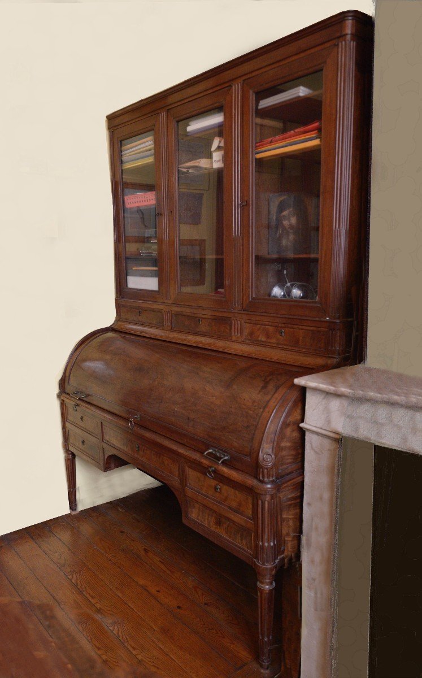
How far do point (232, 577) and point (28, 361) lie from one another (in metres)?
1.49

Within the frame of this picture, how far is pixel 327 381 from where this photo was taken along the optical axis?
1597mm

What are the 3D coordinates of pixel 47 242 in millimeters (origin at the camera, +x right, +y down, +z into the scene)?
(-859, -508, 2748)

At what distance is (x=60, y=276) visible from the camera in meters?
2.82

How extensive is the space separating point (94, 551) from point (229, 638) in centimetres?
87

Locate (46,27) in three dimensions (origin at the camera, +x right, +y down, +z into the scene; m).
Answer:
(-0.81, -1.54, 2.59)

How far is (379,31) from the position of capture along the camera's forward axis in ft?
4.78

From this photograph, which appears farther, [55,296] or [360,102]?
[55,296]

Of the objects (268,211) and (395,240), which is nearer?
(395,240)

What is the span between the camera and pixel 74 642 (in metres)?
2.00

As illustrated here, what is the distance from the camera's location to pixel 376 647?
1446 millimetres

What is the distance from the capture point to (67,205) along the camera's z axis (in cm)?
279

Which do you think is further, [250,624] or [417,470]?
[250,624]

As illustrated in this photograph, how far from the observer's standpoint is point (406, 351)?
4.97ft

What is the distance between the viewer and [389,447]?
145cm

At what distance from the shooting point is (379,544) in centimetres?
145

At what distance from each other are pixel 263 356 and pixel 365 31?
112 cm

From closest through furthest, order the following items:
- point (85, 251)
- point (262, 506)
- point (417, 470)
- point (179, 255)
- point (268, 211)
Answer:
1. point (417, 470)
2. point (262, 506)
3. point (268, 211)
4. point (179, 255)
5. point (85, 251)

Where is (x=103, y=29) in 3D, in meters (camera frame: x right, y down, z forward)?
(-0.56, -1.62, 2.74)

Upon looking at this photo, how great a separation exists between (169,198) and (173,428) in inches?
42.5

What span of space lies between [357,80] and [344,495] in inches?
50.6

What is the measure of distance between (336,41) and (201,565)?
7.25 feet

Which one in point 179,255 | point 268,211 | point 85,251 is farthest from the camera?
point 85,251
